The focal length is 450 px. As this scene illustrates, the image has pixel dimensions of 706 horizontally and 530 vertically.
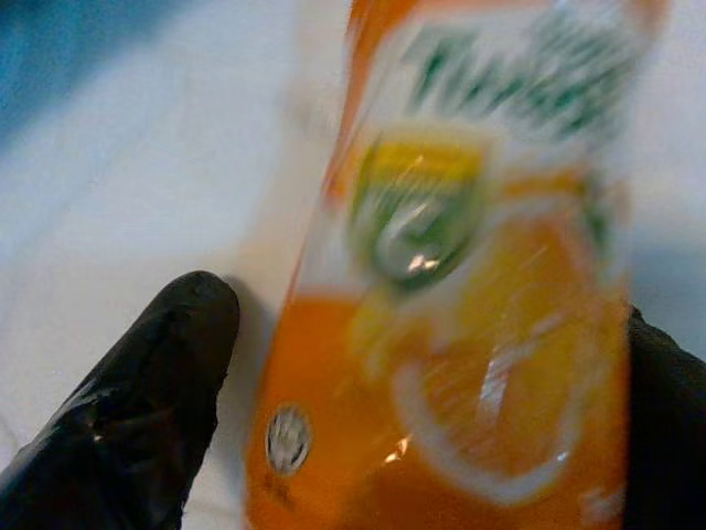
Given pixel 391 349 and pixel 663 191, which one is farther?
pixel 663 191

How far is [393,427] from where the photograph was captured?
6.1 cm

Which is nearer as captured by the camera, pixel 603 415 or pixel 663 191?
pixel 603 415

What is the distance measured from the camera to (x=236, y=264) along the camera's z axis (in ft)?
0.355

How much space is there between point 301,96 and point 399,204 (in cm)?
6.2

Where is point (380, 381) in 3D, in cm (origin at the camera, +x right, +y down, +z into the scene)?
(0.4, 1.7, 6.3)

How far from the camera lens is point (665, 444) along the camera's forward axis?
63 mm

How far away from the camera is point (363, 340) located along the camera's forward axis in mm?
65

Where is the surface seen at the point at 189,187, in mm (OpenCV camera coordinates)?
(-40, -18, 112)

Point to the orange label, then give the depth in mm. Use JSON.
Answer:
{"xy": [463, 321], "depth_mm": 62}

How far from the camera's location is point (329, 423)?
0.064m

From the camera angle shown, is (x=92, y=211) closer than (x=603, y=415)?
No

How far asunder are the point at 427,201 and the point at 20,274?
11.0 centimetres

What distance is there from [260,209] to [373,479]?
6.9 cm

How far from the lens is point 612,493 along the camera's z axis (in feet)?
0.211

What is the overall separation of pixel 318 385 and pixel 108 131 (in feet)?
0.320

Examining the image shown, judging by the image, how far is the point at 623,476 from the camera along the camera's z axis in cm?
6.6

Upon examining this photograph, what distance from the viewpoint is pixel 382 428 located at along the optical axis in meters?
0.062
